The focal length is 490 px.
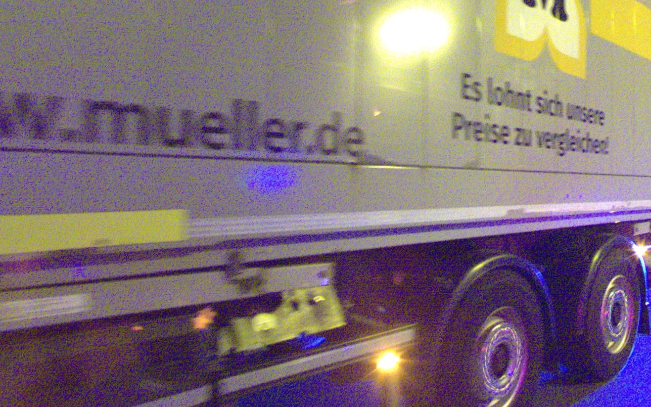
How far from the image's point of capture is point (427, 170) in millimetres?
2154

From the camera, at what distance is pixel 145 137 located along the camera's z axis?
1.40m

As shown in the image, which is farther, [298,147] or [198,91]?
[298,147]

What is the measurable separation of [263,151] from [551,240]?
285 cm

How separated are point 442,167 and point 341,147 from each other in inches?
26.0

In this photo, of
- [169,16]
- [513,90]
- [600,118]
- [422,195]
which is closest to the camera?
[169,16]

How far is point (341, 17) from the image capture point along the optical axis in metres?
1.75

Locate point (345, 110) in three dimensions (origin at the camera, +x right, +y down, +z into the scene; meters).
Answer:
(0.08, -0.35, 1.88)

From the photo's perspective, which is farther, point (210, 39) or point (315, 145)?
point (315, 145)

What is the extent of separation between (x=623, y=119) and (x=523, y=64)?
136cm

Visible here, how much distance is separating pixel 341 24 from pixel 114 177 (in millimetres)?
917

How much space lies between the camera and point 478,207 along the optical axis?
2384mm

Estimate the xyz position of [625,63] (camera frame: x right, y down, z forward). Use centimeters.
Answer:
(227, -102, 350)

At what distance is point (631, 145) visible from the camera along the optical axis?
359cm

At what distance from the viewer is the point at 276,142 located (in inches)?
65.8

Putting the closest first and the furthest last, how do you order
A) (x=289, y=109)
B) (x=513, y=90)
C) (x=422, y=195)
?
(x=289, y=109) → (x=422, y=195) → (x=513, y=90)

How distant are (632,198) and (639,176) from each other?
258 millimetres

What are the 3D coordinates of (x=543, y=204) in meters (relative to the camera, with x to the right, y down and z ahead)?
(1.26, 0.01, 2.73)

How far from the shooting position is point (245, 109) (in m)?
1.65

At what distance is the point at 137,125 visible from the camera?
4.96 ft

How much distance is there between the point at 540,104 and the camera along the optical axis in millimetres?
2798

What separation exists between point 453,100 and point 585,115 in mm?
1305

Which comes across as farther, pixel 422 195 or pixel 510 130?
pixel 510 130
